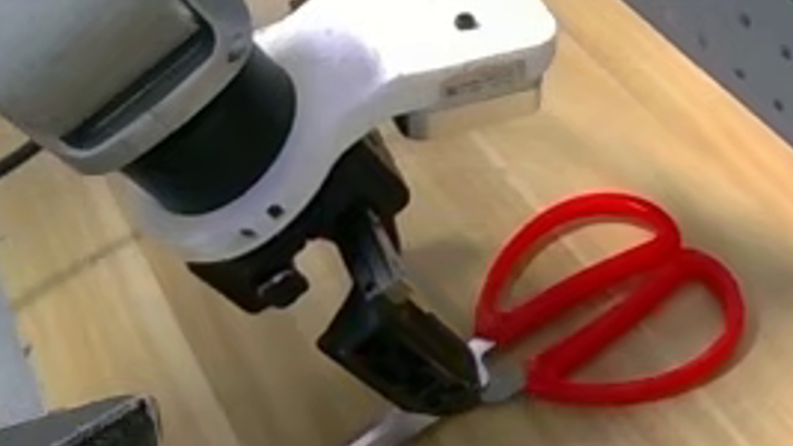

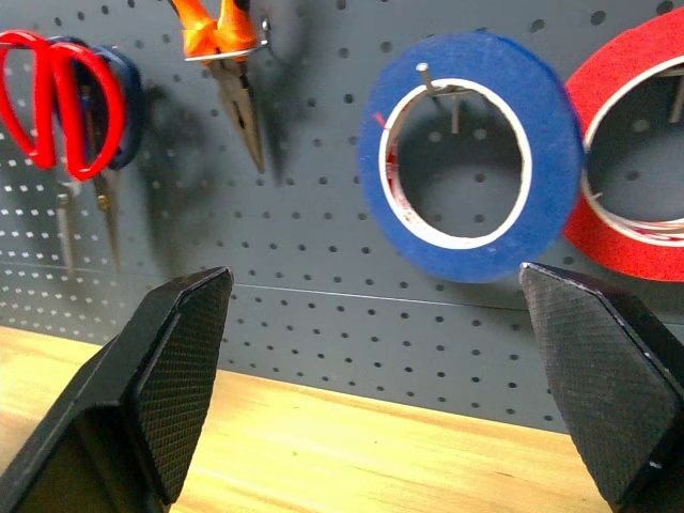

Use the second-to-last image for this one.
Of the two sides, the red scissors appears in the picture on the right.
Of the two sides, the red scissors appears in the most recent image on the left.
